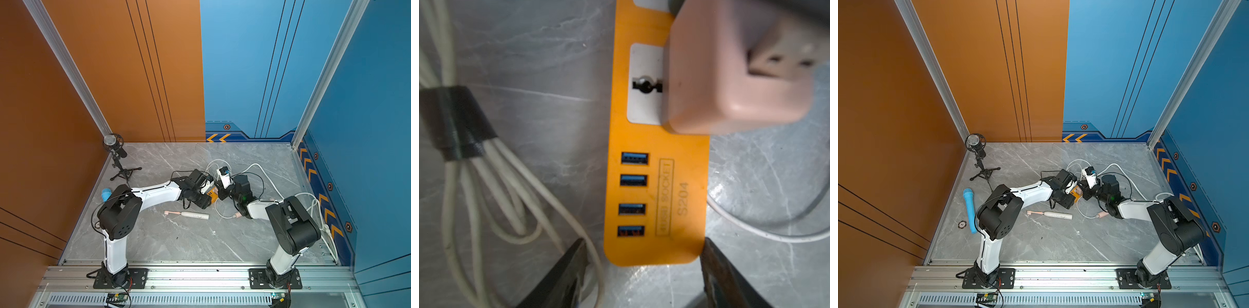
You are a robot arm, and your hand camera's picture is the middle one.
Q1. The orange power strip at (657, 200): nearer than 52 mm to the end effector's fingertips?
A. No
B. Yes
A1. B

